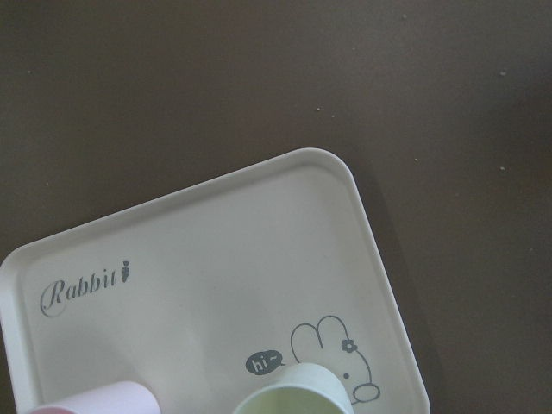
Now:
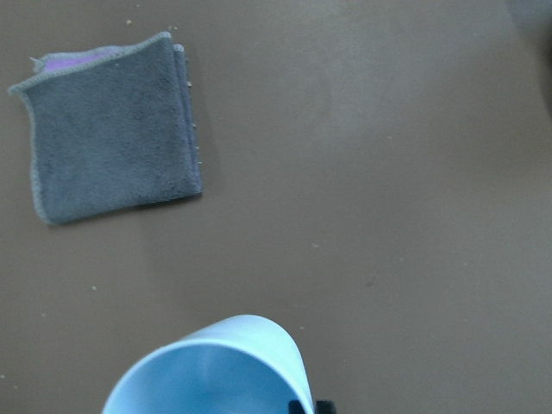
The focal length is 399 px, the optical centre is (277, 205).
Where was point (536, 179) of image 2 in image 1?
out of view
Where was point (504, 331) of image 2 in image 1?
out of view
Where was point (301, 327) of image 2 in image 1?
out of view
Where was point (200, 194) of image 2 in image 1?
out of view
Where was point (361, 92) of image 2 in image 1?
out of view
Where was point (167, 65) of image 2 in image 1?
out of view
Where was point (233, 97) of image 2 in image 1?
out of view
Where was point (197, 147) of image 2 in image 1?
out of view
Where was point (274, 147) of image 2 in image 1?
out of view
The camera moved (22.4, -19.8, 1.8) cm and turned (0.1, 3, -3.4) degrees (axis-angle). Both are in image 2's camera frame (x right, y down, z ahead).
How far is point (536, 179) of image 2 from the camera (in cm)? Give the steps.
Match in image 1: out of view, so can't triangulate
Depth by eye ≈ 26.5 cm
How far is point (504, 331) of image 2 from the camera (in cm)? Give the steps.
Match in image 1: out of view, so can't triangulate
Depth by eye ≈ 25.5 cm
